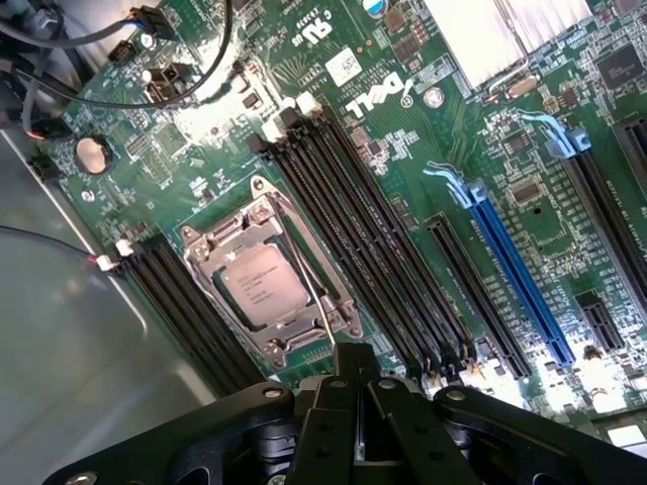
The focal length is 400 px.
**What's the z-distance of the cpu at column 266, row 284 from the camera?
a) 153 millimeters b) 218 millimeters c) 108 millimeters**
b

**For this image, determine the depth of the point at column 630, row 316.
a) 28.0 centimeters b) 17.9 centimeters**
b

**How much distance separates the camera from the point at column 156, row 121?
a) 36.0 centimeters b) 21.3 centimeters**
b

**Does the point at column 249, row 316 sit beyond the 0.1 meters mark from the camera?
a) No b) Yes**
b

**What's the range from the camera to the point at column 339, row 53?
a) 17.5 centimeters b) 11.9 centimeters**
a

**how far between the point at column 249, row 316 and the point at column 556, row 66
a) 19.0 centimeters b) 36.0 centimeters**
a

